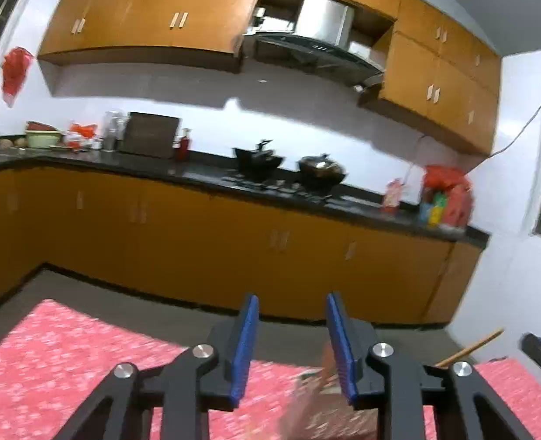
- Which is closer to where the photo was taken from, the point at (380, 135) or the point at (267, 171)? Answer in JSON.
- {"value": "point at (267, 171)"}
- please estimate depth for the point at (129, 125)
I need it in metres. Answer in JSON.
- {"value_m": 1.65}
- The point at (383, 210) — depth, in metres? Answer in JSON.
- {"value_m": 1.78}
